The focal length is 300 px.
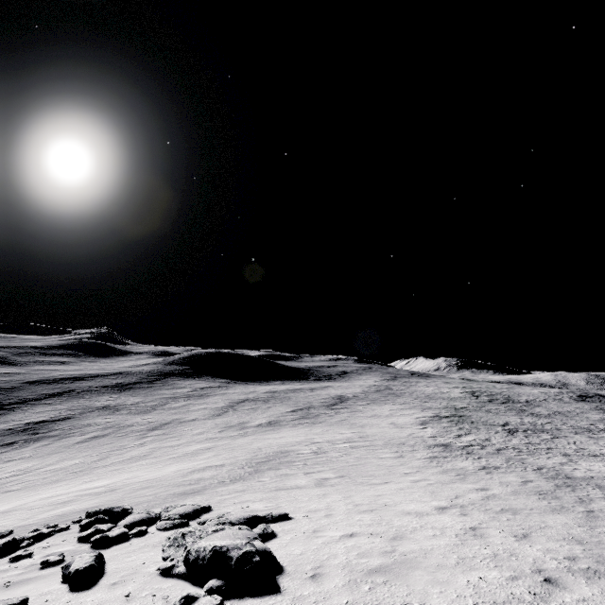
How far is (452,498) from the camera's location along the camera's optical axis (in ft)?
35.6

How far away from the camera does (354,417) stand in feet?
134

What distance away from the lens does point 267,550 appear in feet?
21.5

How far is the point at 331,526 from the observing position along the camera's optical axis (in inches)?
341

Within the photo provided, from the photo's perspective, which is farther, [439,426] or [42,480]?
[439,426]

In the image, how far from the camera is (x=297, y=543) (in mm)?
7629

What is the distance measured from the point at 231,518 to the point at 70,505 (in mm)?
12162

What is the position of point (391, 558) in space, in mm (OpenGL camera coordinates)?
(1893, -5419, -6410)

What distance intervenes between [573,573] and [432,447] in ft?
64.1

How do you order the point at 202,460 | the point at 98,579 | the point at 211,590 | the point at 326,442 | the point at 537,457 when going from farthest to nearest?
the point at 326,442
the point at 202,460
the point at 537,457
the point at 98,579
the point at 211,590

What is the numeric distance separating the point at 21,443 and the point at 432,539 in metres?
53.5

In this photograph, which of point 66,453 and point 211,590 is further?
point 66,453

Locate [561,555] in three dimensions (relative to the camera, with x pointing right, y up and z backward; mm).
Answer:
(5372, -5254, -6285)

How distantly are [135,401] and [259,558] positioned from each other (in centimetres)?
6538

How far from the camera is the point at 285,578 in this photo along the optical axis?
589 cm

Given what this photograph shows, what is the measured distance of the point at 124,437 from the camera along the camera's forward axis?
38000 mm

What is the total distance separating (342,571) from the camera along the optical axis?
5941 mm

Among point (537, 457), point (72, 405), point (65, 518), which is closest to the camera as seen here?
point (65, 518)

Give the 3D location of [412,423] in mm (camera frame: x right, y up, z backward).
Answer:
(13072, -14419, -35906)

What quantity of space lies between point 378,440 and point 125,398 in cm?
5810

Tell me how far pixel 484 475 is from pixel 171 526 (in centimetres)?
1382

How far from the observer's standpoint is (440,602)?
4.80 m

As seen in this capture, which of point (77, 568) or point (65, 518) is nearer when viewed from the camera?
point (77, 568)
